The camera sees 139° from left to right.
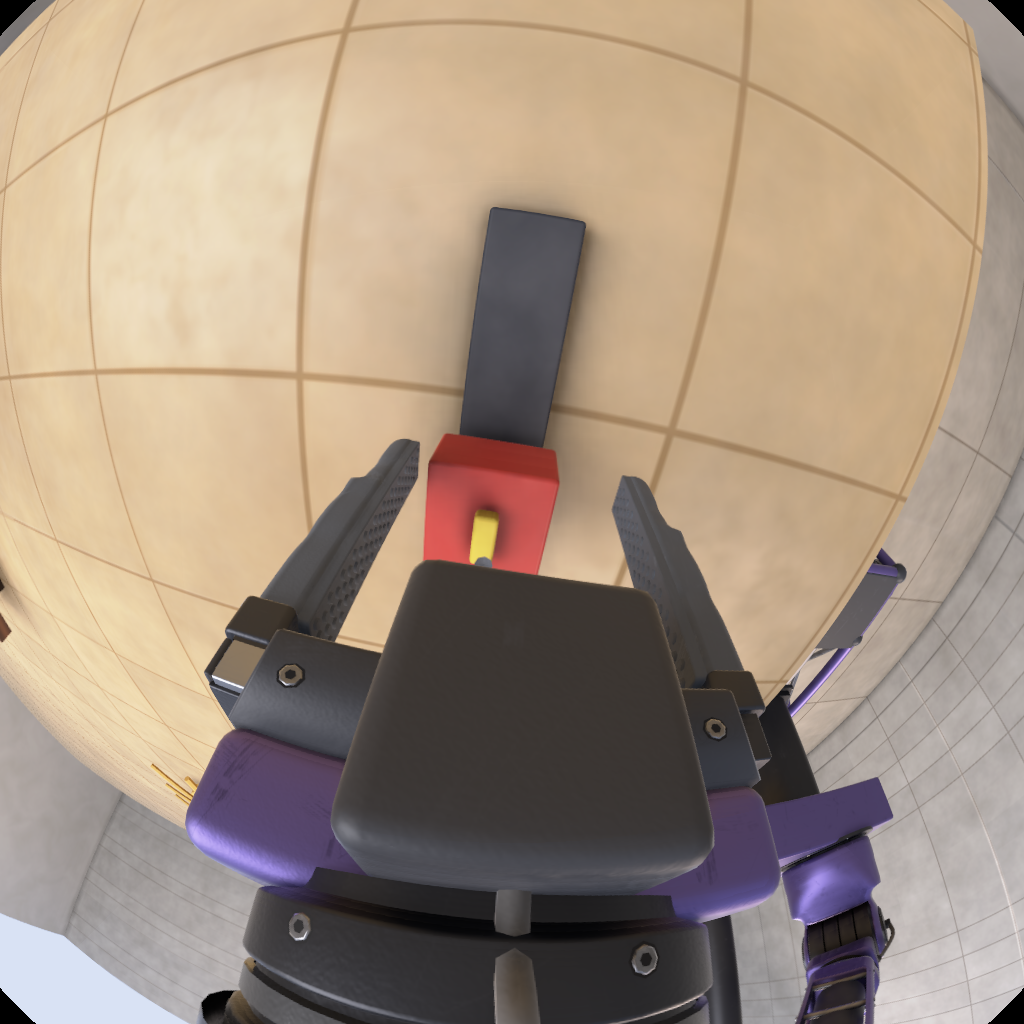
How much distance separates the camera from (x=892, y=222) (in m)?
0.140

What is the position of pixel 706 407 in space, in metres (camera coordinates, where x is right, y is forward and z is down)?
(0.111, 0.219, -0.060)

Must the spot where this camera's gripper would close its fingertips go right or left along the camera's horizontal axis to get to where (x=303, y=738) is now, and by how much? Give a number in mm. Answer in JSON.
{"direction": "left", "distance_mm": 31}

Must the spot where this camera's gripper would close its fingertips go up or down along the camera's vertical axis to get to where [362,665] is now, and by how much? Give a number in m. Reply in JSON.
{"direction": "down", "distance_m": 0.038}

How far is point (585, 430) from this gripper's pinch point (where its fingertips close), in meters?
0.080

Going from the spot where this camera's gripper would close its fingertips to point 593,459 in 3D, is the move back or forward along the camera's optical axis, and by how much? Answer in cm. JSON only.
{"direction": "forward", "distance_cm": 7.2}

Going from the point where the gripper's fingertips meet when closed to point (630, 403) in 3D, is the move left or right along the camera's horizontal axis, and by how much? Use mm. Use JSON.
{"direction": "right", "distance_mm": 63}

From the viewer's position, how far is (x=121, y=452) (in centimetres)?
24.9

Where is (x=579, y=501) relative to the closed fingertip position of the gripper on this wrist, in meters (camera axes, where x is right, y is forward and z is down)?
(0.038, 0.087, 0.008)

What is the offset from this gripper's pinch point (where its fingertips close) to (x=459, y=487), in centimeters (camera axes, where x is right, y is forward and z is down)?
(-2.5, 0.6, 0.4)

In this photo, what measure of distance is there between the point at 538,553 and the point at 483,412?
0.254ft

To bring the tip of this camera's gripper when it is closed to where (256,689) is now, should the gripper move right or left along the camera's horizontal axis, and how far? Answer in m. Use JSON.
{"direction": "left", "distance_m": 0.040}

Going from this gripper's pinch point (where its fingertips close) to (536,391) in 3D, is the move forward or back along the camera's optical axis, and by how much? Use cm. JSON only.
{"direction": "forward", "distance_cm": 3.6}

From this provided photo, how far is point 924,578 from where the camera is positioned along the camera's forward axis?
1.169m

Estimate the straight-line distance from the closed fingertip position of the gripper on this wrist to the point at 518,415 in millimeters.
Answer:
55

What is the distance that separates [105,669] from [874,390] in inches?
42.66

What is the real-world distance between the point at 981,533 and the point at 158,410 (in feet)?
8.263

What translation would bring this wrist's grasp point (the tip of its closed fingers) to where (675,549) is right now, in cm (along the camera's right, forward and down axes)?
(4.7, -4.7, 2.6)

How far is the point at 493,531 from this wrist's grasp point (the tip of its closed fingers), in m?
0.025

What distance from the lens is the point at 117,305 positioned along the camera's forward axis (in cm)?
18.6
